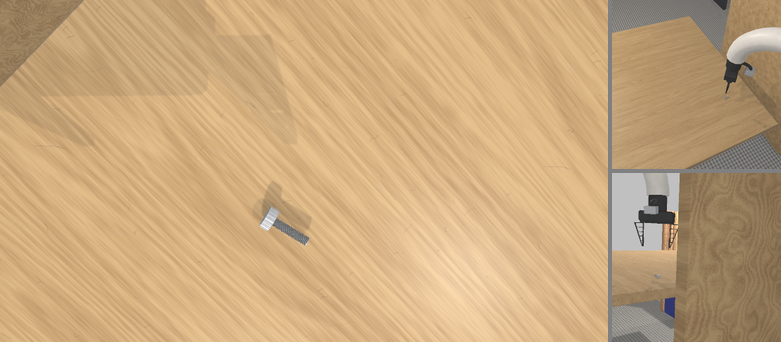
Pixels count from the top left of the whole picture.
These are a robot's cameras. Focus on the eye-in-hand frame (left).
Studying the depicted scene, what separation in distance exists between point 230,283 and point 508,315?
0.512 feet

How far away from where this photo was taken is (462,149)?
0.217 m

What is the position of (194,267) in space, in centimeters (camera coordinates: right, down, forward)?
(-5.9, 5.2, 22.5)

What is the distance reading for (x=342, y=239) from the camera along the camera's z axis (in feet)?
0.734

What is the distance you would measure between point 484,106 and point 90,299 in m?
0.234

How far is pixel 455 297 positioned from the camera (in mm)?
230

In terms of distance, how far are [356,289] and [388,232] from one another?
3.6cm

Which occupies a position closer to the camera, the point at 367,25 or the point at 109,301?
the point at 367,25

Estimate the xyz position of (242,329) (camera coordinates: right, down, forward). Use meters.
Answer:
(-0.034, 0.089, 0.231)

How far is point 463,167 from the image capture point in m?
0.218

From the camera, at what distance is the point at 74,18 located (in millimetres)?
204

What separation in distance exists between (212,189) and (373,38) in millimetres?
113

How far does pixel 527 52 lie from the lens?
209 millimetres

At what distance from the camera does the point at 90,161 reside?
0.215 meters

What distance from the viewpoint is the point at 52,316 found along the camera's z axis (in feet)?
0.749

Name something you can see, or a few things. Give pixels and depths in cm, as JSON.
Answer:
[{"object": "bolt", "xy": [281, 226], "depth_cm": 21.4}]
